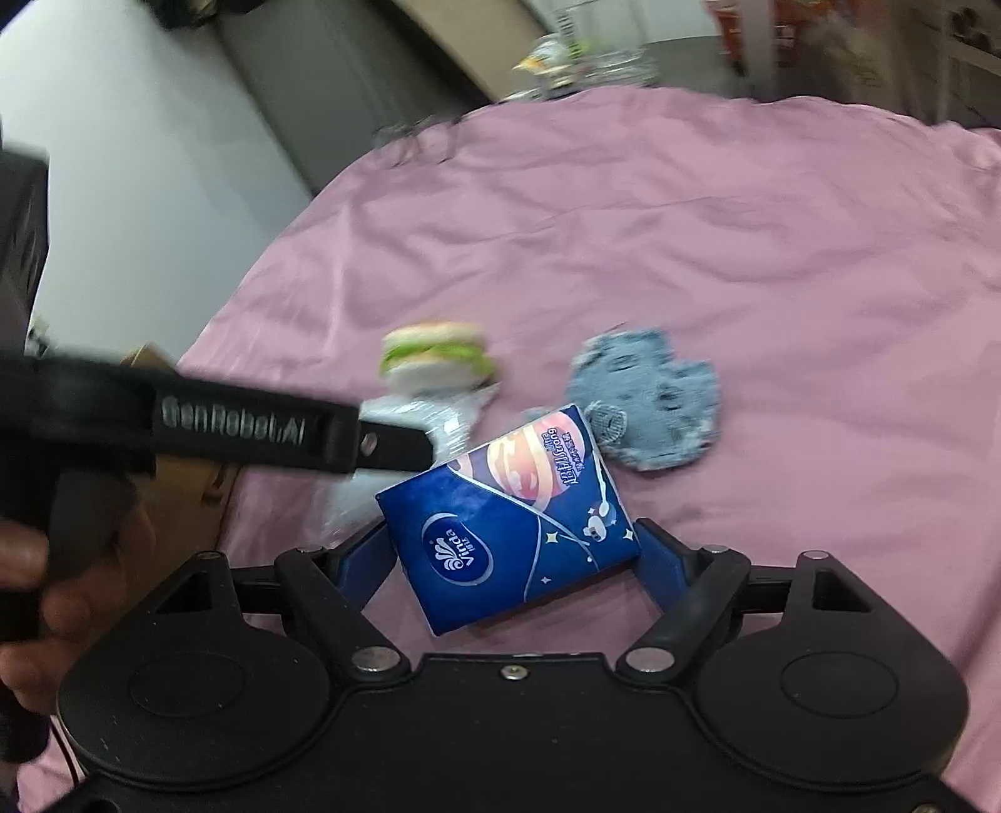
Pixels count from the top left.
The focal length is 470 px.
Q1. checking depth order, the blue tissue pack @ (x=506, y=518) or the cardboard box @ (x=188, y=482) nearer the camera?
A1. The blue tissue pack

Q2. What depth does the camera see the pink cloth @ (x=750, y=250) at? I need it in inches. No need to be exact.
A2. 8 in

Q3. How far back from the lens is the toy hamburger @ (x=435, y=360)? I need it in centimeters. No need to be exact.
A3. 20 cm

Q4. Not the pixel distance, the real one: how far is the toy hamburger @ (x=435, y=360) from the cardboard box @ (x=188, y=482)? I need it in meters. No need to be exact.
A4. 0.17 m

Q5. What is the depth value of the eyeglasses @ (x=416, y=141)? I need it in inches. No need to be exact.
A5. 17 in

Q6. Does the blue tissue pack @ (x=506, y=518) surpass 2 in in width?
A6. Yep

